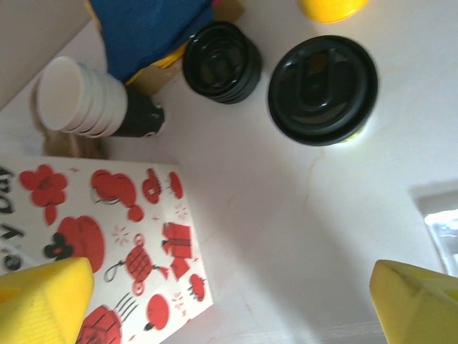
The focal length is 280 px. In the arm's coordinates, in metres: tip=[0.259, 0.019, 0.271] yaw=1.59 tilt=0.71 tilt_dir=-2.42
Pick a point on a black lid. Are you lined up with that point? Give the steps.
Black lid: pixel (323, 87)
Spot straight below the gripper: (342, 212)
Error right in the image ≈ 0.004 m
Error up in the image ≈ 0.106 m
Image right, in the arm's axes = (cos(yaw), sin(yaw)) = (cos(1.59), sin(1.59)) = (-0.019, 1.000)
Image up, in the arm's axes = (-sin(yaw), cos(yaw)) = (-1.000, -0.019)
Move = error right × image right + error up × image up = 0.004 × (-0.019, 1.000) + 0.106 × (-1.000, -0.019) = (-0.106, 0.002) m
New position = tip + move = (0.259, 0.019) + (-0.106, 0.002) = (0.153, 0.021) m
Distance to move = √((-0.106)² + 0.002²) = 0.106 m
Lined up (within 0.02 m)? 0.106 ≥ 0.02, so no
